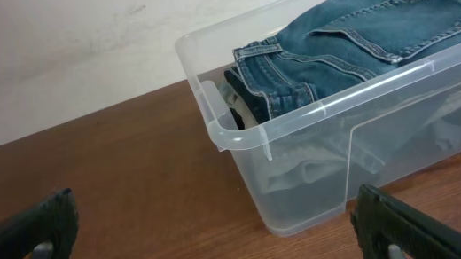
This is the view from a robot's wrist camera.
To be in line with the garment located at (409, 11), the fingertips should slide 8.5 inches right.
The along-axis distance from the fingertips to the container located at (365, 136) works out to 4.7 inches.
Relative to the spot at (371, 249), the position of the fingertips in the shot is higher.
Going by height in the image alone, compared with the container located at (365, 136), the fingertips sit lower.
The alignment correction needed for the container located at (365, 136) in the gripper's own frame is 4.6 inches right and 2.1 inches down.
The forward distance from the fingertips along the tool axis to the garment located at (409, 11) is 10.4 inches.
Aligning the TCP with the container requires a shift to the right.
